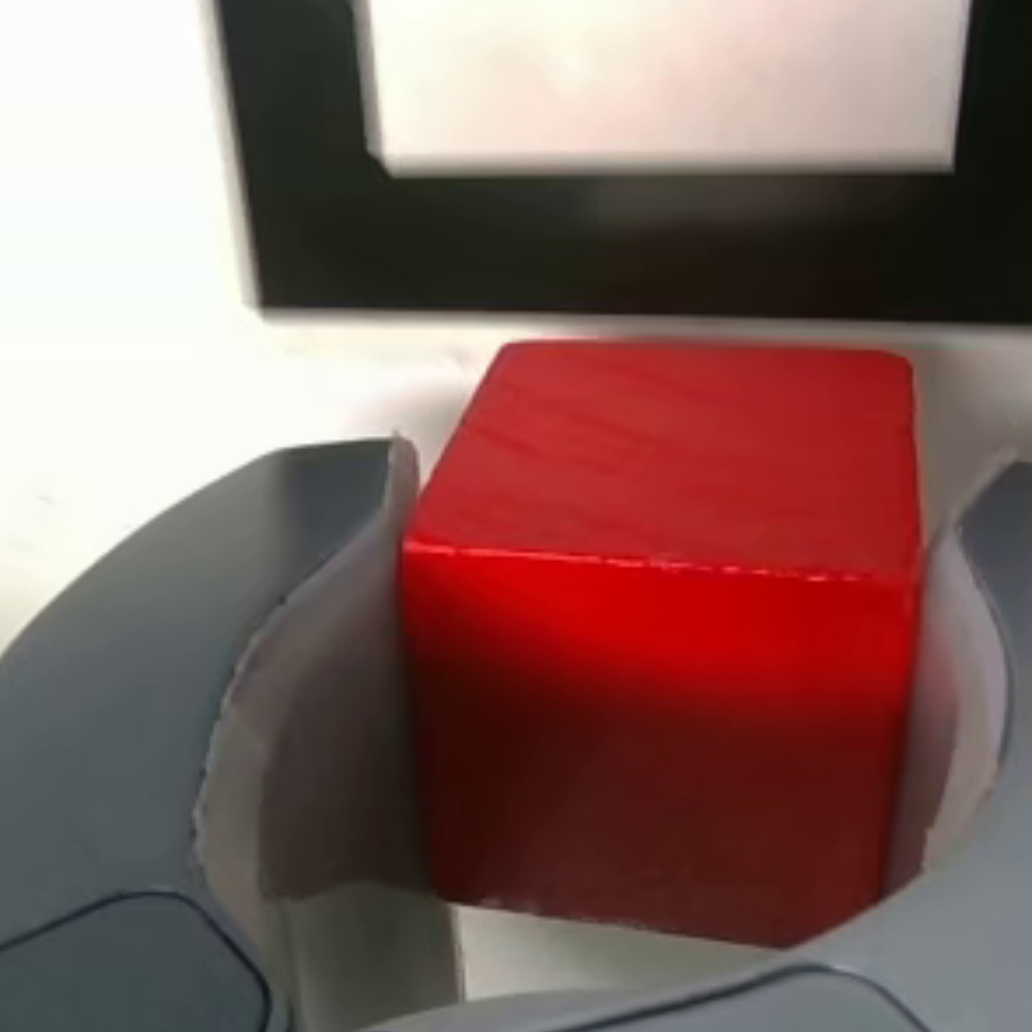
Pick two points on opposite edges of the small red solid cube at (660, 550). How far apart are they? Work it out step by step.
True size ≈ 5.6 cm
Edges: (645, 924), (669, 344)
Size in pixels = √((669 − 645)² + (924 − 344)²) = 580 px
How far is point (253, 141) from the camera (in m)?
0.159
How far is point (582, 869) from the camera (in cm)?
12.2
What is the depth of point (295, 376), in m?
0.174
